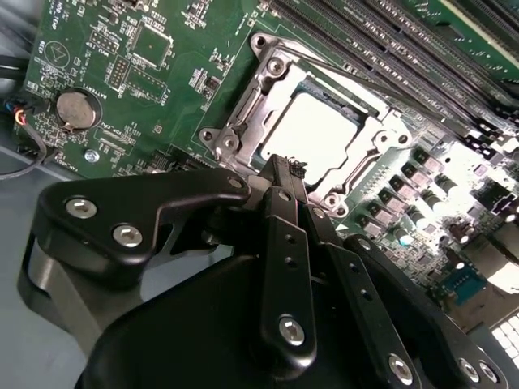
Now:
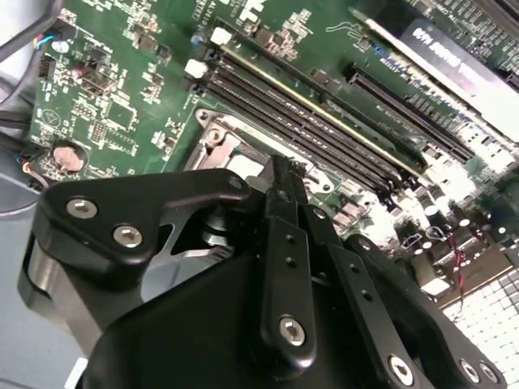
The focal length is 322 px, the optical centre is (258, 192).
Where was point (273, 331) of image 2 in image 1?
on the gripper
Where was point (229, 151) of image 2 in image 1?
[292, 90]
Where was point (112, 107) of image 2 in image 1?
[141, 35]
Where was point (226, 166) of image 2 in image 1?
[286, 110]
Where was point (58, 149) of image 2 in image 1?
[64, 96]
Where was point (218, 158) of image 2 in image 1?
[276, 101]
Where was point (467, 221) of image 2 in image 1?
out of view
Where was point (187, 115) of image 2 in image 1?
[239, 44]
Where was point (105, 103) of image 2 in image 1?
[133, 29]
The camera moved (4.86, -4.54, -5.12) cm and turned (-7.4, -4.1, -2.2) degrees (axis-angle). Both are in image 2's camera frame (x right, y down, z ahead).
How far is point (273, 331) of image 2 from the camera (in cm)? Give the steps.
In image 1: it moves with the camera, so can't triangulate
Estimated depth: about 6.1 cm
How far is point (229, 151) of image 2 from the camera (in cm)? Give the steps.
In image 1: (292, 90)
Lens distortion: small
With the camera's turn undone = (292, 90) rotated by (7.4, 4.1, 2.2) degrees = (323, 43)
Shift in y = 43 - 151 = -108 px
Pixels from centre = 43 - 192 = -149 px
Depth = (focal length * move down - pixels from centre * move ahead) / shift = (322 * (-4.54) - (-149) * (-5.12)) / (-108) = (-1461.88 - 762.88) / (-108) = -2224.76 / (-108) = 20.6 cm
